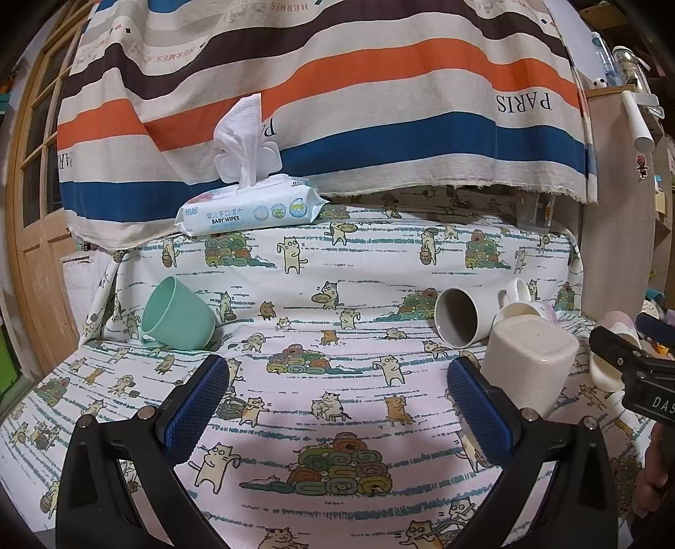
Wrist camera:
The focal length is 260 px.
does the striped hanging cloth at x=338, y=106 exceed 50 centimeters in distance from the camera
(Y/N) N
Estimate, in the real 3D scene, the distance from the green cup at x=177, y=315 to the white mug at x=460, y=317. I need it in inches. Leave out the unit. 15.4
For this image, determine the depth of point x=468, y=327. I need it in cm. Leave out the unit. 34.1
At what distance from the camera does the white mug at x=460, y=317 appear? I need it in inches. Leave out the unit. 13.8
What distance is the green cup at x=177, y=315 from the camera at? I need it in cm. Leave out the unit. 28.5
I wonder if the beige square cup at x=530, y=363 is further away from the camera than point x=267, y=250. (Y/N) N
